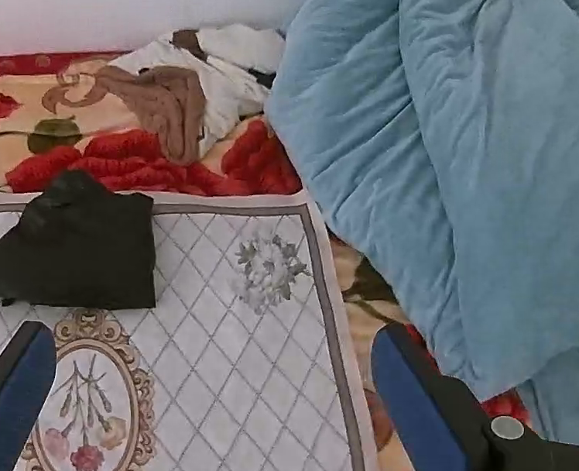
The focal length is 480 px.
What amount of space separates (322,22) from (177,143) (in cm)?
44.2

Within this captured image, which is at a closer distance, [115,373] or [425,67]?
[115,373]

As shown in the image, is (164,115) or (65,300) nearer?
(65,300)

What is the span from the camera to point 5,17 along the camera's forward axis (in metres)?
1.018

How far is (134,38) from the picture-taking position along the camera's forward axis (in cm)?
120.6

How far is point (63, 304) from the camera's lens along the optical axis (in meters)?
0.726

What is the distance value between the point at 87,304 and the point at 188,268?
19.8 cm

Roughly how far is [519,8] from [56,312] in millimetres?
1191

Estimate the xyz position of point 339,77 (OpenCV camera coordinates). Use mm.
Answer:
(118, -344, 1016)

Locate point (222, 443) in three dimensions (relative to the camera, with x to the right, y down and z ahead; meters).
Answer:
(-0.094, 0.324, 0.690)

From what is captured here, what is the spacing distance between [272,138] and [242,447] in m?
0.694

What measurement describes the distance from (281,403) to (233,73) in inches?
31.61

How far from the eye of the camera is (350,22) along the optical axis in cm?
103.0

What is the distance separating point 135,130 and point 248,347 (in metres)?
0.546

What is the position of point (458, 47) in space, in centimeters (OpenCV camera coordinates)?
(38.6, -40.0, 95.1)

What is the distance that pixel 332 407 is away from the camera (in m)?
0.772

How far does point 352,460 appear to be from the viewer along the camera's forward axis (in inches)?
28.43

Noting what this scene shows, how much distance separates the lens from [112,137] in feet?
3.213

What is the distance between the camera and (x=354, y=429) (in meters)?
0.755

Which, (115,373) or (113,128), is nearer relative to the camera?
(115,373)

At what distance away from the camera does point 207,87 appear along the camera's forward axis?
43.99 inches
